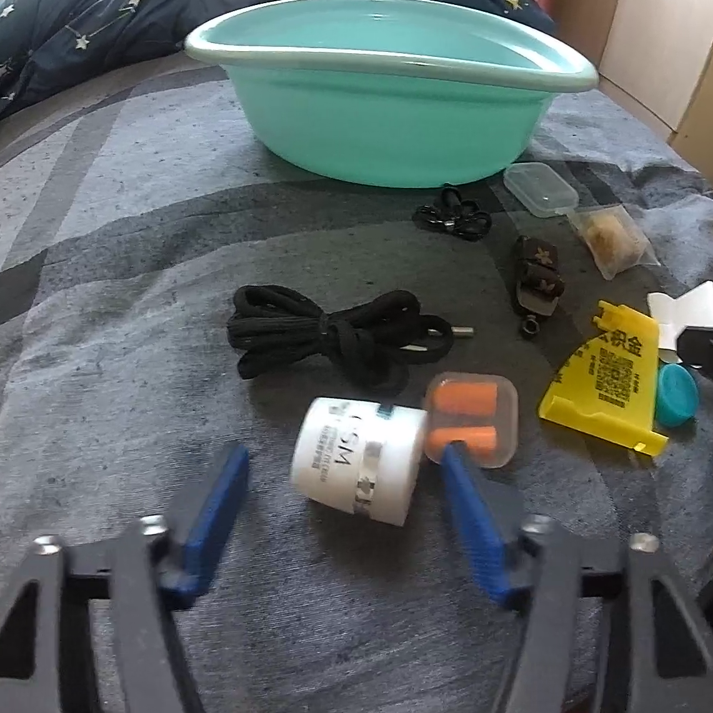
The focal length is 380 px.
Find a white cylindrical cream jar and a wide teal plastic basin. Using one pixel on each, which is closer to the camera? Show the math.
White cylindrical cream jar: pixel (357, 457), depth ≈ 10.4 cm
Wide teal plastic basin: pixel (387, 105), depth ≈ 14.7 cm
Comparison: 10.4 < 14.7
Closer: white cylindrical cream jar
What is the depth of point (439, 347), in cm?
15.4
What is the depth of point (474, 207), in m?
0.20
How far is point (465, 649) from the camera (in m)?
0.10
